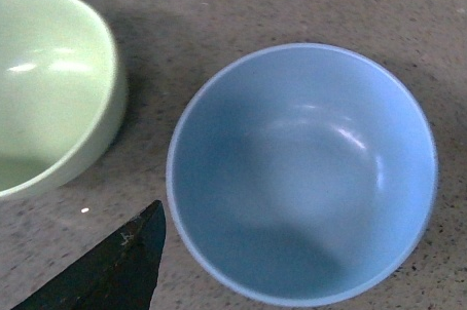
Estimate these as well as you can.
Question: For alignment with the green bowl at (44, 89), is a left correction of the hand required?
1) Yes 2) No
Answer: 1) Yes

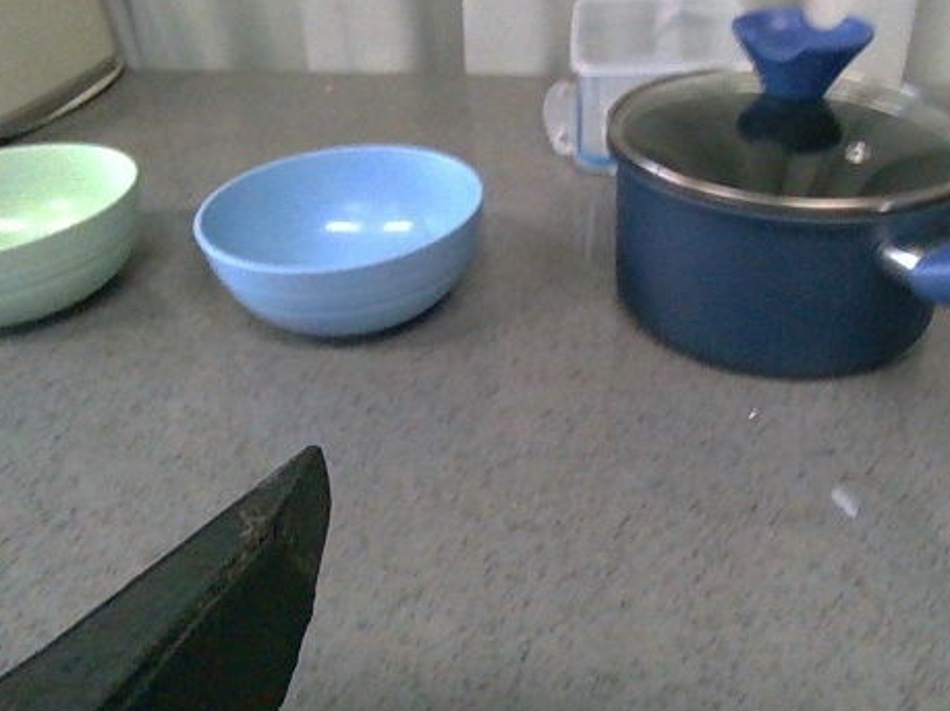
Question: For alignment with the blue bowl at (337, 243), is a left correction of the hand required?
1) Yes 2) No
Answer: 1) Yes

